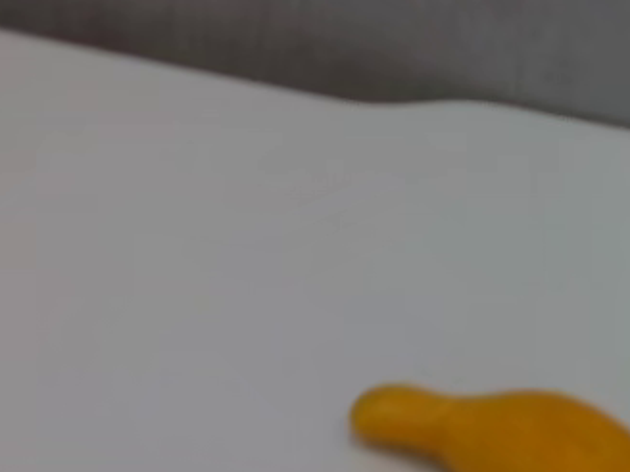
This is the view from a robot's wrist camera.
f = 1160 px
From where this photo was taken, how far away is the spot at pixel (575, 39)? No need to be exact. ~466 mm.
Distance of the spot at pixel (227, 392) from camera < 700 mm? Yes.
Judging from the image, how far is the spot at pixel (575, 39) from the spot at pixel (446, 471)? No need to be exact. ~211 mm.
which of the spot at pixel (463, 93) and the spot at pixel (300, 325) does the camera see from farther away The spot at pixel (463, 93).
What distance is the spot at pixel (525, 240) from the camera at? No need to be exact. ~422 mm.
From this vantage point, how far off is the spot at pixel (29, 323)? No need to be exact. ~369 mm.
